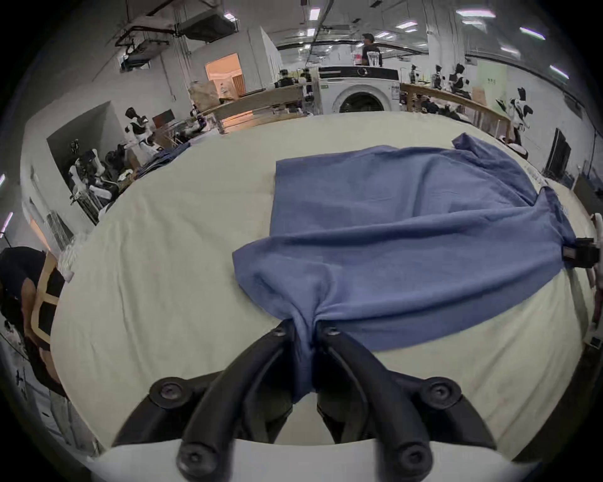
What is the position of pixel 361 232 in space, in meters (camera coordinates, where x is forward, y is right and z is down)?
(0.149, 0.051, -0.008)

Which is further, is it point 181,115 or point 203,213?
point 181,115

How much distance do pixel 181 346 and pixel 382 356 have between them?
16.9cm

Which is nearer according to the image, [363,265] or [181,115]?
[363,265]

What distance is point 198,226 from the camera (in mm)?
234

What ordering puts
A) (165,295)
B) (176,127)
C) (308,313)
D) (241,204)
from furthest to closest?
1. (176,127)
2. (241,204)
3. (165,295)
4. (308,313)

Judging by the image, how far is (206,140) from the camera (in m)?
0.745

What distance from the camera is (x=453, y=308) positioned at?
101 millimetres

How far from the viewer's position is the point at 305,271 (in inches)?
5.35

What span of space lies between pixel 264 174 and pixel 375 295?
0.911 ft

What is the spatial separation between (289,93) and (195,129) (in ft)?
8.965

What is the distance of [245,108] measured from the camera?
1.069 meters

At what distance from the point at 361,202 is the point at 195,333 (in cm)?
21.0

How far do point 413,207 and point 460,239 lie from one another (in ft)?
0.200

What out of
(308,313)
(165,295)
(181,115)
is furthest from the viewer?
(181,115)

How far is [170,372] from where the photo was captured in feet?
0.345

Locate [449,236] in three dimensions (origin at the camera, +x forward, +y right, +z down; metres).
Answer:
(0.137, 0.146, -0.005)

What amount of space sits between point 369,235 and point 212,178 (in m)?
0.345

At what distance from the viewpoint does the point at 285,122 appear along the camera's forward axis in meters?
0.656

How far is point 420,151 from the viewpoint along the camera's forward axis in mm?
255

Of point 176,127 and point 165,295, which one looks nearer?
point 165,295

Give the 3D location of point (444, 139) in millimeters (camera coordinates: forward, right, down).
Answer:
(376, 441, -317)

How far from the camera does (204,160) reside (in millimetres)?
464
